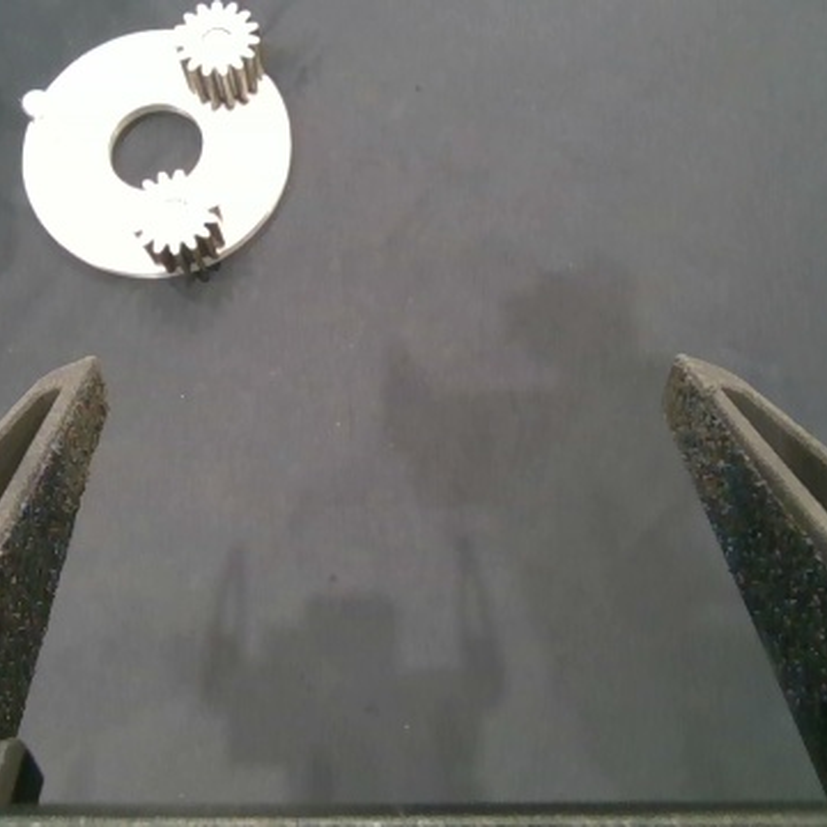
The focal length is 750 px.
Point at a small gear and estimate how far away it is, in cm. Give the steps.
Position in the image: (221, 58)
Edge pixels: (180, 58), (260, 49)
Span in the image = sqrt((260 - 180)^2 + (58 - 49)^2) = 81 px
Actual span ≈ 3.8 cm
Depth = focal length * actual span / span in the image = 750 * 3.8 / 81 = 35.2 cm
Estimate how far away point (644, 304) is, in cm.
35.2
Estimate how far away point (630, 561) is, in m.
0.33
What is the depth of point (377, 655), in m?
0.33
